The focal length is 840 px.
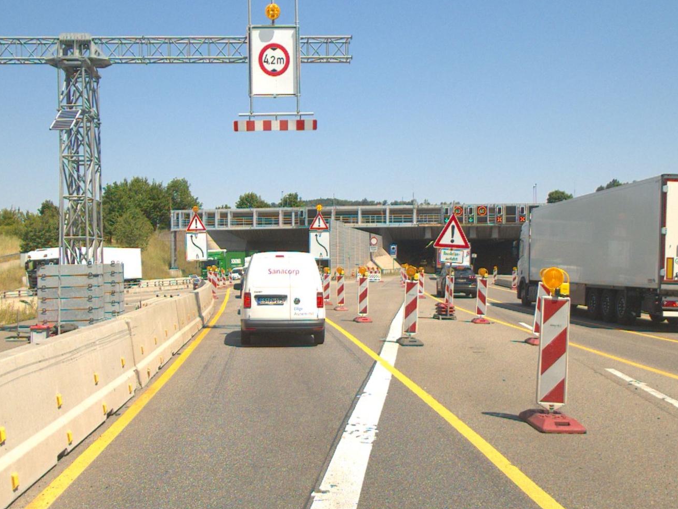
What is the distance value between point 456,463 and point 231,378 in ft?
18.8

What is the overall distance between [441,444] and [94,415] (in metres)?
3.28

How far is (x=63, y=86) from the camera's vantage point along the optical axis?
63.7ft

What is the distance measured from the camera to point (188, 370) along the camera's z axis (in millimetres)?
12785

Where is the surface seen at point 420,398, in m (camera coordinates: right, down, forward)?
(0.97, 1.64, 10.01)

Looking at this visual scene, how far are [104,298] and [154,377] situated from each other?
24.8 ft

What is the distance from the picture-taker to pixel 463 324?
77.4 ft

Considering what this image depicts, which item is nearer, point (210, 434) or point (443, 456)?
point (443, 456)

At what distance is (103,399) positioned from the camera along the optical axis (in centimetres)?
842

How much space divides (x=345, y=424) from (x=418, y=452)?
4.63ft

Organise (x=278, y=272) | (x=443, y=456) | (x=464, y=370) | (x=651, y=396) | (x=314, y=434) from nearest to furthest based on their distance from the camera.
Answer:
(x=443, y=456)
(x=314, y=434)
(x=651, y=396)
(x=464, y=370)
(x=278, y=272)

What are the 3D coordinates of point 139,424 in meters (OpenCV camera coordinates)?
(-1.98, 1.61, 8.27)

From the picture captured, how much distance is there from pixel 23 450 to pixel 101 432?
7.20ft

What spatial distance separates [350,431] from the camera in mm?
7956

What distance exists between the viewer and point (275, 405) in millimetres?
9435

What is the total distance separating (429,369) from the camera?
508 inches

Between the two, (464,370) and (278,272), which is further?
(278,272)

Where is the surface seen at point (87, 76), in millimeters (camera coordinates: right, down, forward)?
(-6116, -4109, 20243)

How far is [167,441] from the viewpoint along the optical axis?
24.7ft

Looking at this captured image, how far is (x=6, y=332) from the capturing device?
20.8 metres

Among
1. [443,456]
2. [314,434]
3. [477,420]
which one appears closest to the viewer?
[443,456]

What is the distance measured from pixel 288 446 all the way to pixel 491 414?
2775 millimetres

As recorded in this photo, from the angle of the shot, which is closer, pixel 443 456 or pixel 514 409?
pixel 443 456
